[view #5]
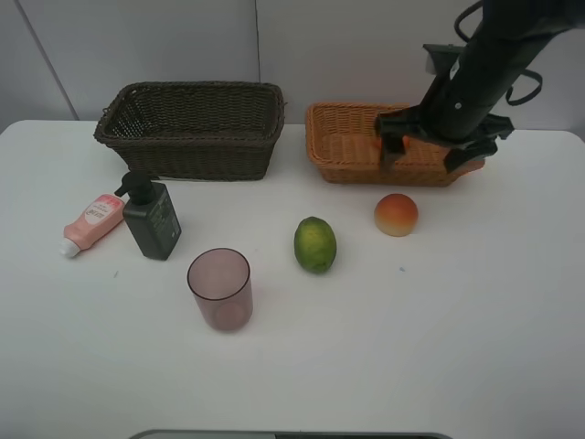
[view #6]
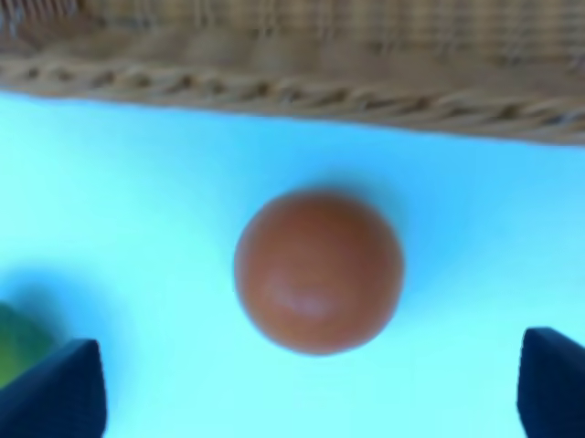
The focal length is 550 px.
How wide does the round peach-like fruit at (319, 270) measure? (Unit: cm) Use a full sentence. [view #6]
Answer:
The width of the round peach-like fruit at (319, 270) is 6.4 cm.
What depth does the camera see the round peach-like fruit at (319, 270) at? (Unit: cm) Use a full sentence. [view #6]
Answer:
The distance from the camera to the round peach-like fruit at (319, 270) is 19.2 cm.
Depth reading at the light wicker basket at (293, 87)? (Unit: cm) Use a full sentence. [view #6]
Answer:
The estimated depth of the light wicker basket at (293, 87) from the camera is 17.0 cm.
